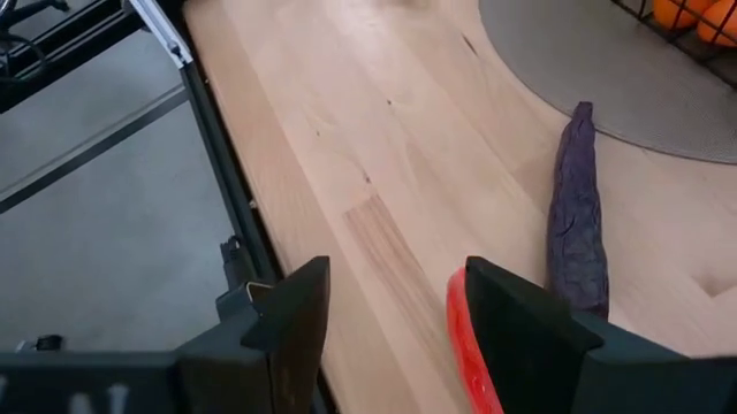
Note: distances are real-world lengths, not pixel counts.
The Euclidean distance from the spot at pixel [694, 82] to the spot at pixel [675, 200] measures 10 cm.
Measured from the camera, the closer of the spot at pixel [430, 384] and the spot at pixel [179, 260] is the spot at pixel [430, 384].
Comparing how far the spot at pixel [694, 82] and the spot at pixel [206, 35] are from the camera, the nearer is the spot at pixel [694, 82].
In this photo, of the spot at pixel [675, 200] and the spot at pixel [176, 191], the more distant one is the spot at pixel [176, 191].
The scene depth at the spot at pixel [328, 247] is 30 cm.
